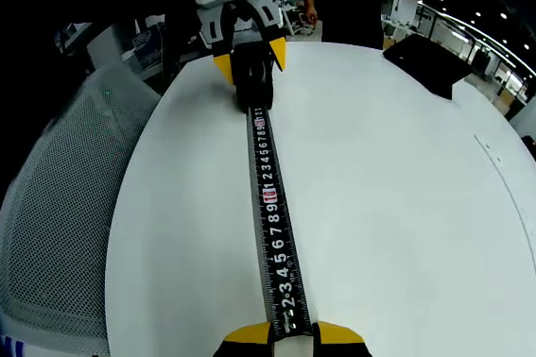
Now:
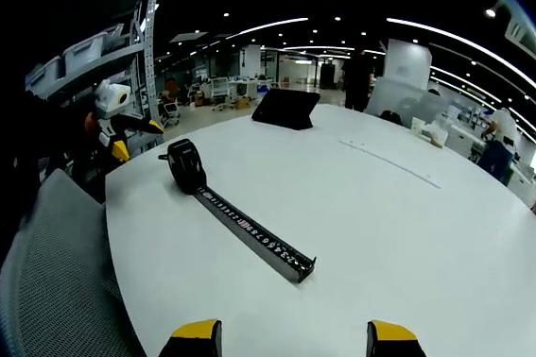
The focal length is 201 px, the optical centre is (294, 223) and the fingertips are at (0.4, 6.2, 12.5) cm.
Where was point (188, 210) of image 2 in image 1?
[230, 132]
